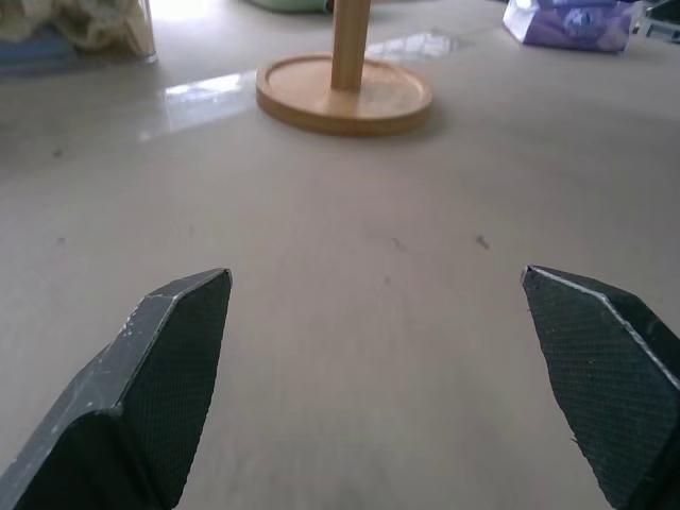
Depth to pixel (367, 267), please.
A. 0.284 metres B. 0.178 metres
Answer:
B
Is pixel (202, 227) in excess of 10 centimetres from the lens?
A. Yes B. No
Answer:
A
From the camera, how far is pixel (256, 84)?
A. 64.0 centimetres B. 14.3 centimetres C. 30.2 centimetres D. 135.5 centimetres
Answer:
C
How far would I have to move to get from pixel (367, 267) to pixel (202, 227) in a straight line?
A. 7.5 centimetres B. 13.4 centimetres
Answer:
A
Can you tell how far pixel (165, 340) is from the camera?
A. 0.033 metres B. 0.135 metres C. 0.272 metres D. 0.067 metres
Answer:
D
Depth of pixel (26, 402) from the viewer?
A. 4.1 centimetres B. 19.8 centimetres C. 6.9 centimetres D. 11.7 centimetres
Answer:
D
